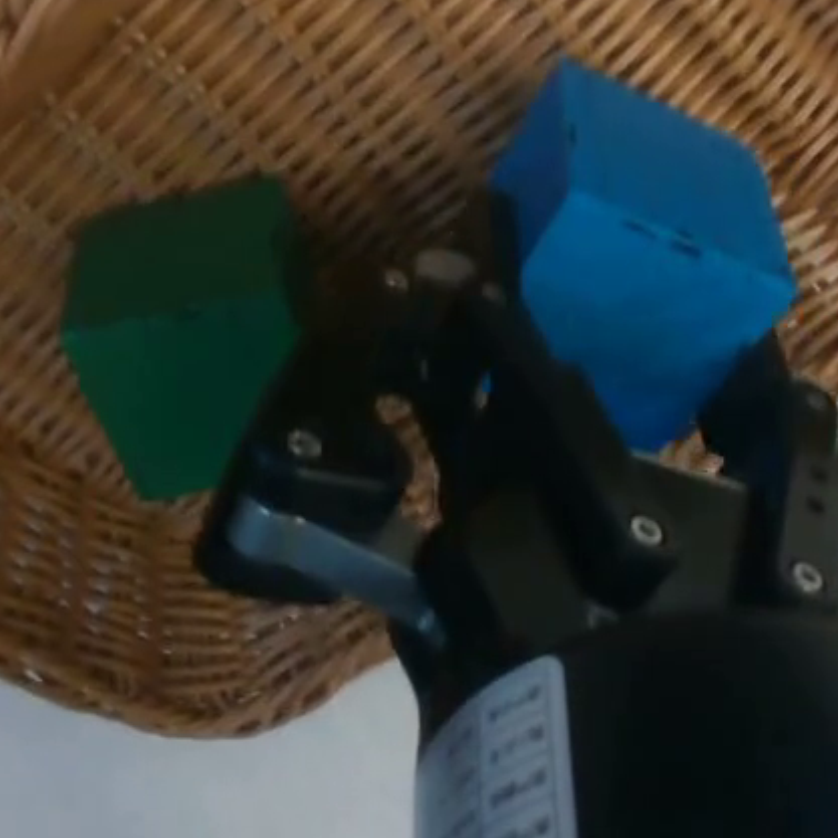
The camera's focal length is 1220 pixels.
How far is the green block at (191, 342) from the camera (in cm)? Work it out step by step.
True span ≈ 4.9 cm
Opposite edges: (74, 369), (303, 317)
Span in pixels = √((303 − 74)² + (369 − 317)²) = 235 px
Depth = focal length × true span / span in pixels = 1220 × 4.9 / 235 = 25.4 cm
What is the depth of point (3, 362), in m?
0.318
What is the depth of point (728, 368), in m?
0.226
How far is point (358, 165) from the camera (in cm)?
29.1
